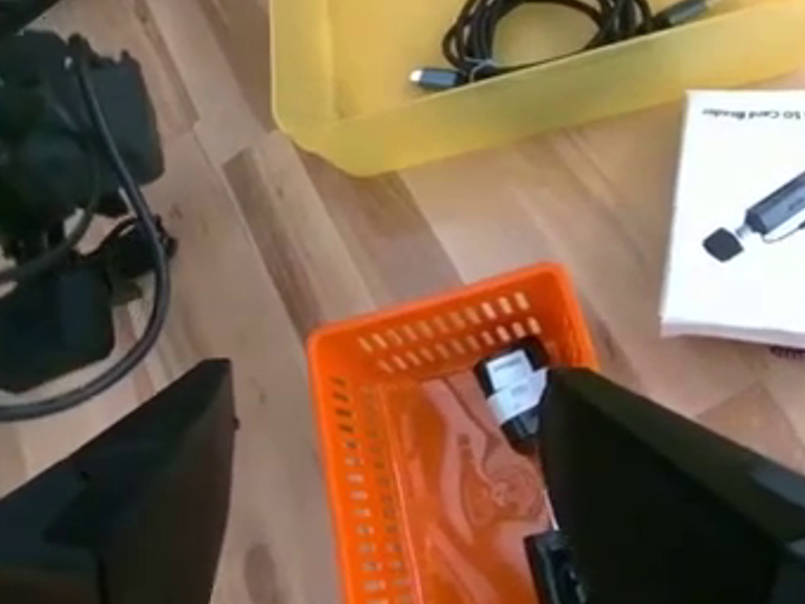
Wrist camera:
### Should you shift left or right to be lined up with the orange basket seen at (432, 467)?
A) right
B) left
A)

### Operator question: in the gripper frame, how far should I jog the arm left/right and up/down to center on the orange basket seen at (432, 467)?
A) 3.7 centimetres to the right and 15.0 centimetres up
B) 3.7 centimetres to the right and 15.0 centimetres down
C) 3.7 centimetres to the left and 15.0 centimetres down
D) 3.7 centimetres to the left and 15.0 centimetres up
B)

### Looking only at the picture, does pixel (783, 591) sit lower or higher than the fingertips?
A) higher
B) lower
B)

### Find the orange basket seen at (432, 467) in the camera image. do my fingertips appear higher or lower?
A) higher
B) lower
A)

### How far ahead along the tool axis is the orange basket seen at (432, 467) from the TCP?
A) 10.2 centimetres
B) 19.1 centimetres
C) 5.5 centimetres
B)

